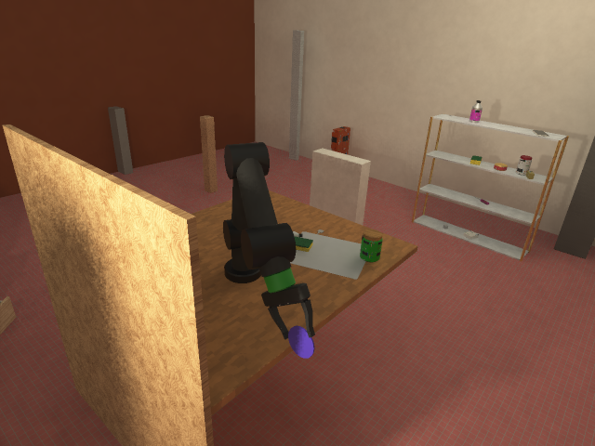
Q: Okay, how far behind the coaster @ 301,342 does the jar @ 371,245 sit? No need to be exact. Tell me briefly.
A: 2 ft farther.
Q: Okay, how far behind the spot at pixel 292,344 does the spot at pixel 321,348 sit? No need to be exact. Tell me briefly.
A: 3 ft farther.
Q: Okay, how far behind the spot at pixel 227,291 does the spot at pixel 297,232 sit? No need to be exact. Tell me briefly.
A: 1 ft farther.
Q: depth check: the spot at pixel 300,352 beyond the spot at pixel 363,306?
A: no
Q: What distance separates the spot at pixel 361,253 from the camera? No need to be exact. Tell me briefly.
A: Approximately 5 ft.
